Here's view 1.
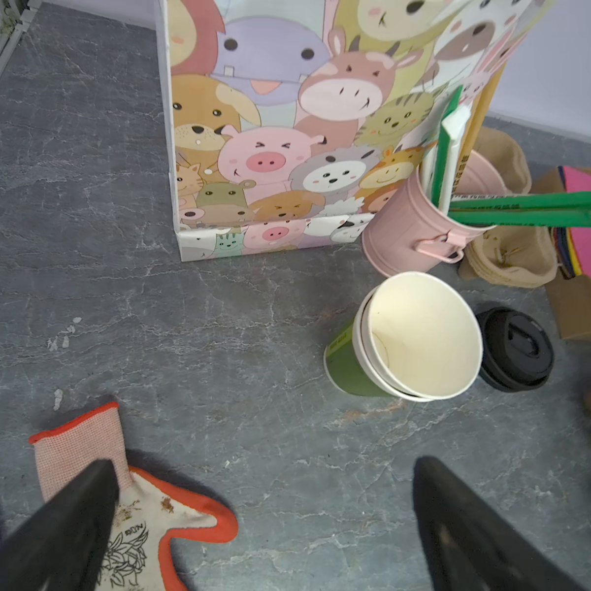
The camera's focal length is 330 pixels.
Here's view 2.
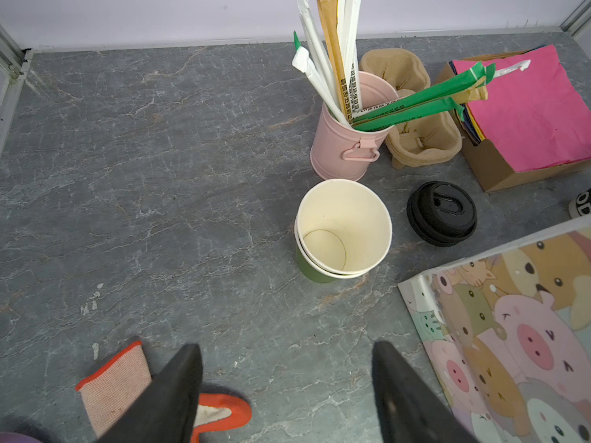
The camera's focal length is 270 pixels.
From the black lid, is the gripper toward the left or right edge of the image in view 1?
left
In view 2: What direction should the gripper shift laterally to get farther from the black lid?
left
